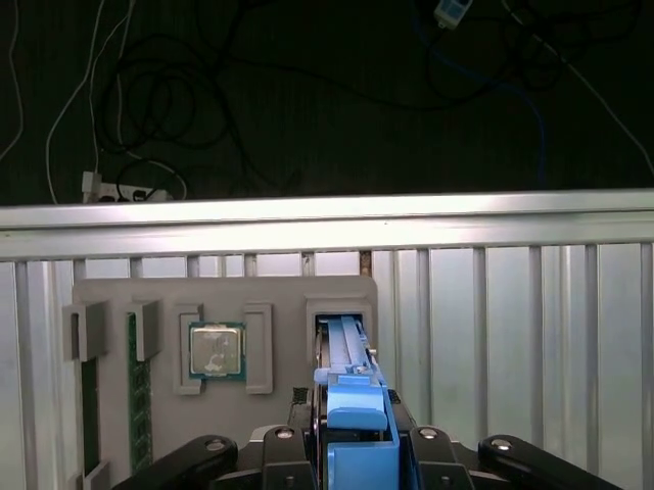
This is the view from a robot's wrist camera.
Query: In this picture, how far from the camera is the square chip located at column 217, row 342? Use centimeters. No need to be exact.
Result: I'd estimate 26 cm.
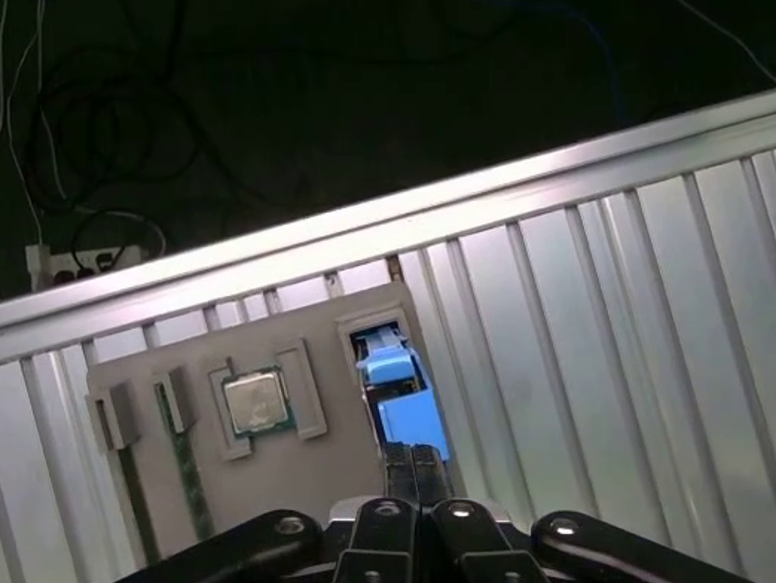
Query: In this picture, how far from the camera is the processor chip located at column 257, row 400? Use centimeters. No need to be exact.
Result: I'd estimate 35 cm.
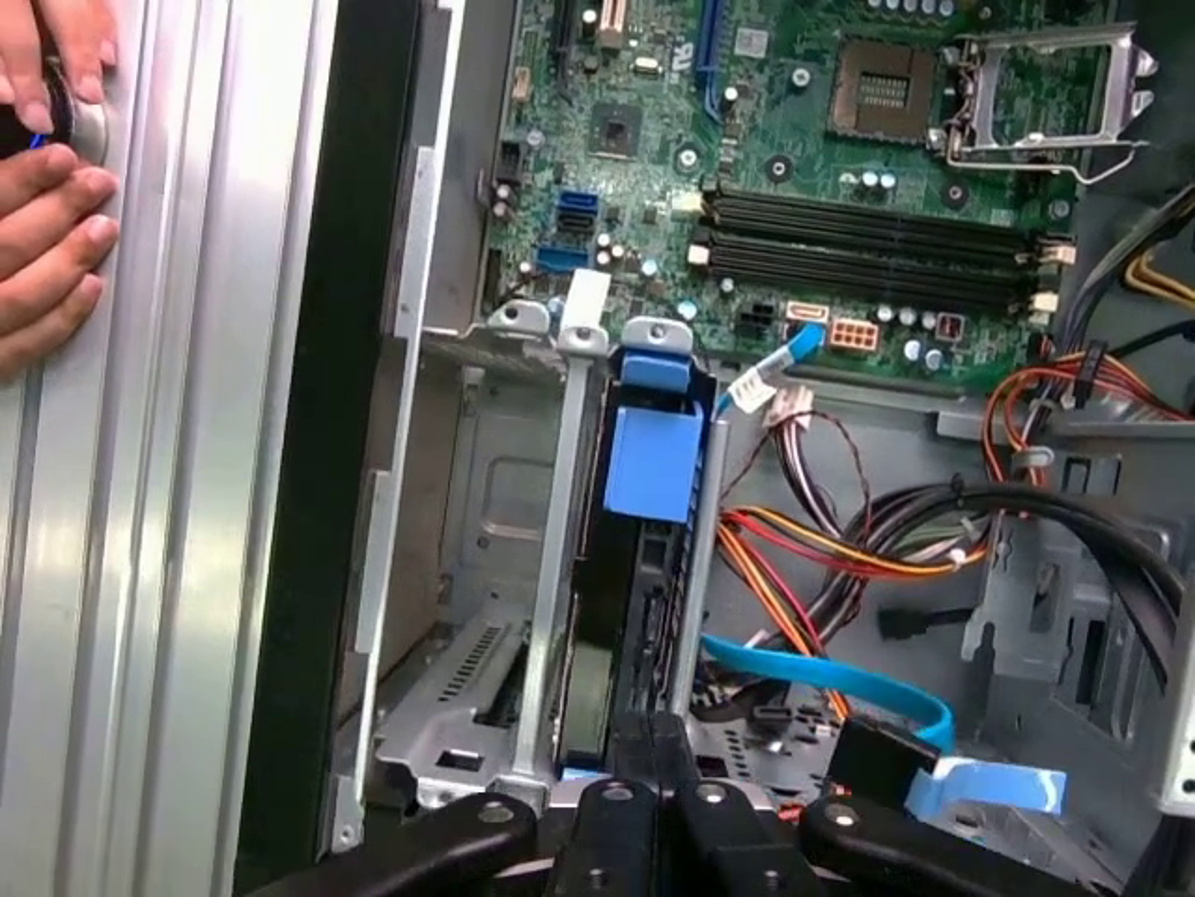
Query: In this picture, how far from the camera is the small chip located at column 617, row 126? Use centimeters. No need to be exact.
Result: I'd estimate 31 cm.
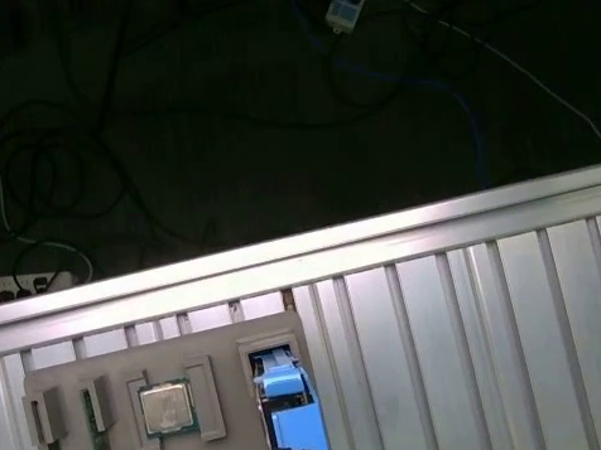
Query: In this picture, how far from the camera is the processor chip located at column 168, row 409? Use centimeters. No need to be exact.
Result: I'd estimate 35 cm.
